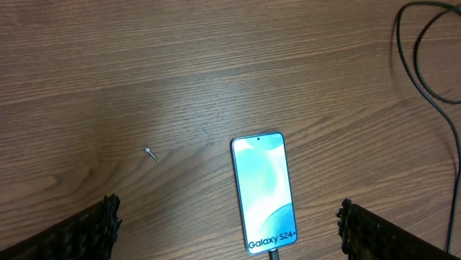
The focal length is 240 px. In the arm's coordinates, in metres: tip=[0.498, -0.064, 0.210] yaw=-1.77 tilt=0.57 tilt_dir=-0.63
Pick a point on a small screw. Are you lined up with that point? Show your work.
Small screw: pixel (146, 150)
Spot straight below the gripper: (187, 164)
Offset right in the picture ≈ -0.051 m
Offset up in the picture ≈ 0.018 m
Picture right, in the arm's axes = (cos(yaw), sin(yaw)) = (cos(-1.77), sin(-1.77)) = (-0.198, -0.980)
Picture up, in the arm's axes = (-sin(yaw), cos(yaw)) = (0.980, -0.198)
Move = offset right × picture right + offset up × picture up = -0.051 × (-0.198, -0.980) + 0.018 × (0.980, -0.198) = (0.028, 0.046) m
Goal = tip + move = (0.498, -0.064) + (0.028, 0.046) = (0.526, -0.018) m
Length of the move = √(0.028² + 0.046²) = 0.054 m
Lined up (within 0.02 m)? 0.054 ≥ 0.02, so no
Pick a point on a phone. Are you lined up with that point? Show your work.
Phone: pixel (258, 150)
Spot straight below the gripper: (187, 164)
Offset right in the picture ≈ 0.092 m
Offset up in the picture ≈ 0.019 m
Picture right, in the arm's axes = (cos(yaw), sin(yaw)) = (cos(-1.77), sin(-1.77)) = (-0.198, -0.980)
Picture up, in the arm's axes = (-sin(yaw), cos(yaw)) = (0.980, -0.198)
Move = offset right × picture right + offset up × picture up = 0.092 × (-0.198, -0.980) + 0.019 × (0.980, -0.198) = (0.000, -0.094) m
Goal = tip + move = (0.498, -0.064) + (0.000, -0.094) = (0.498, -0.158) m
Length of the move = √(0.000² + (-0.094)²) = 0.094 m
Lined up (within 0.02 m)? 0.094 ≥ 0.02, so no
